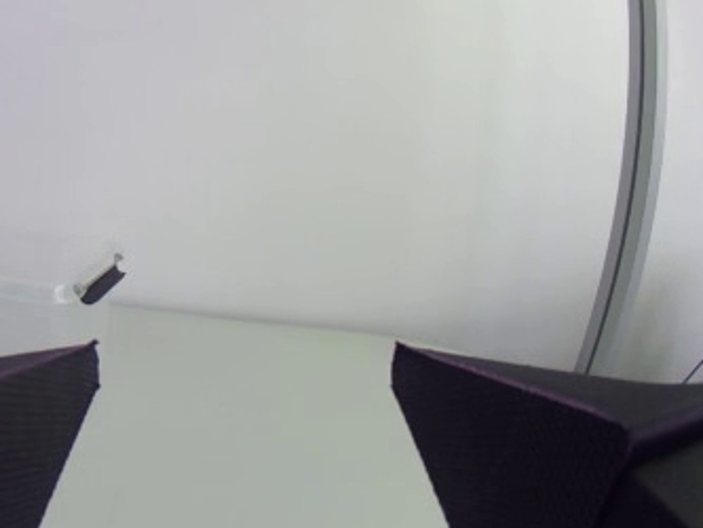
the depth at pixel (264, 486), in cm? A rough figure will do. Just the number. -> 41
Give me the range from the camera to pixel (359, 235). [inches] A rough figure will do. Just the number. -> 33
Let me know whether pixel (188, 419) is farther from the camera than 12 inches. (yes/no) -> yes
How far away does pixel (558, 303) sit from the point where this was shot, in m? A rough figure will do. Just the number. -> 0.94
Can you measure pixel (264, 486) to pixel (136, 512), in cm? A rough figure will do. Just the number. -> 12
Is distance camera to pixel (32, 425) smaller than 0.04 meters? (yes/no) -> no
